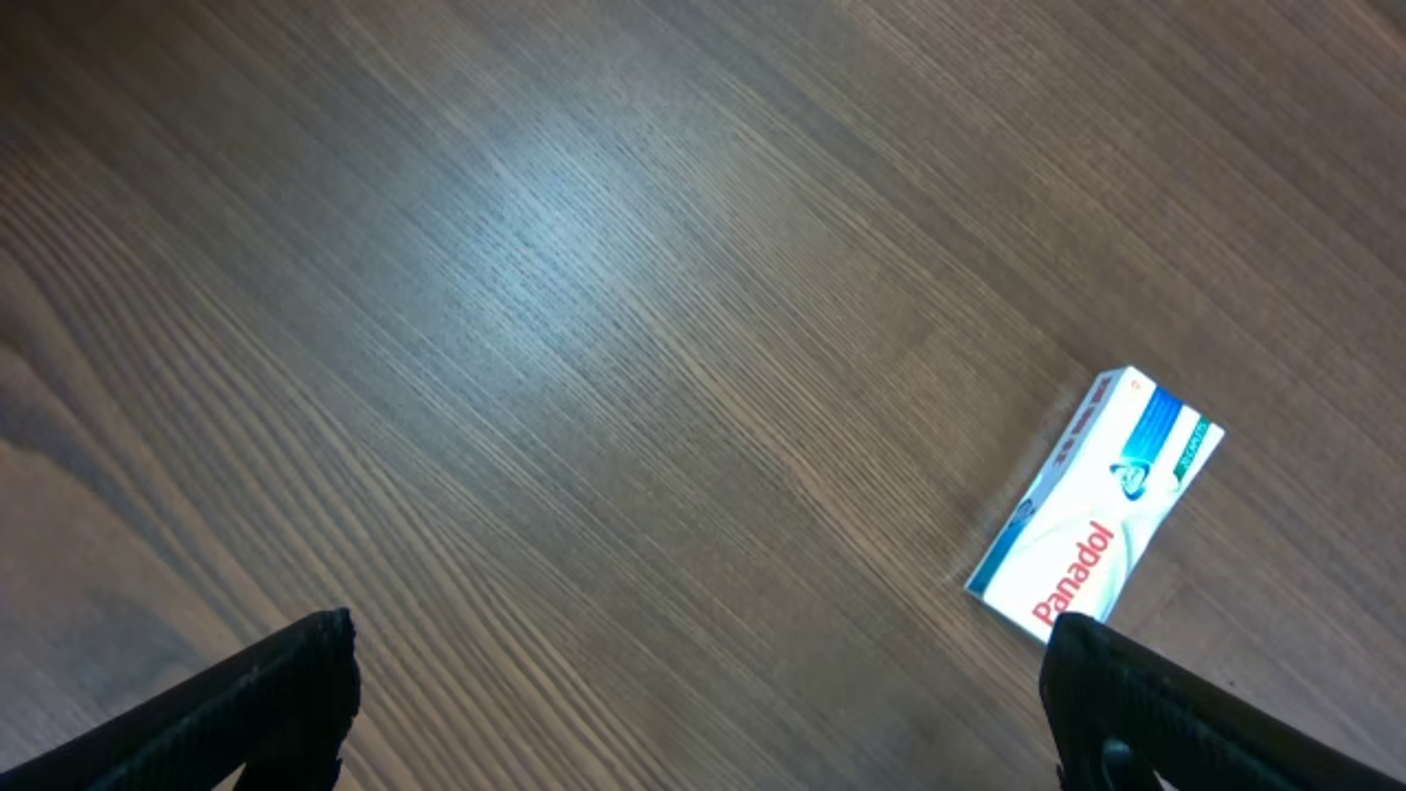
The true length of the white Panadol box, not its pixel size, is 11.8cm.
